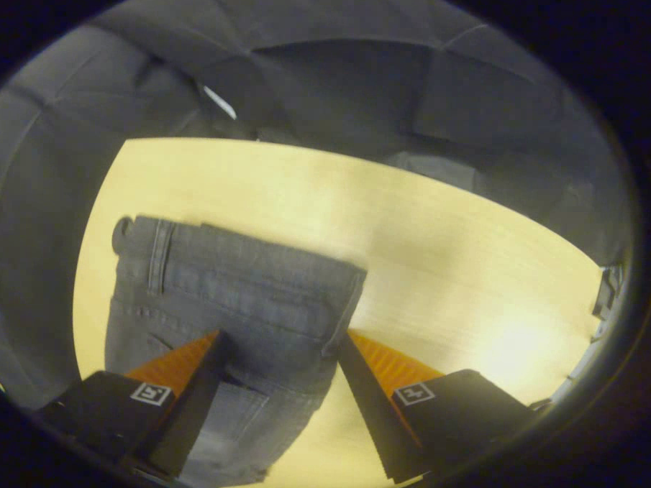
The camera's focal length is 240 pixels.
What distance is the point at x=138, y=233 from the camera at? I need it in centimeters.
around 13.2 cm
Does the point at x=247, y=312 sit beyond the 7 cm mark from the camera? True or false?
true
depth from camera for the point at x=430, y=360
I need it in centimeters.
around 13.1 cm
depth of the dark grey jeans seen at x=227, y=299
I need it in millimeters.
around 134 mm
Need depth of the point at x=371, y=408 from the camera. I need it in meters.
around 0.076 m
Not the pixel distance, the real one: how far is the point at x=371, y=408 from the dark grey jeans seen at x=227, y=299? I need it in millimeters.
around 112 mm
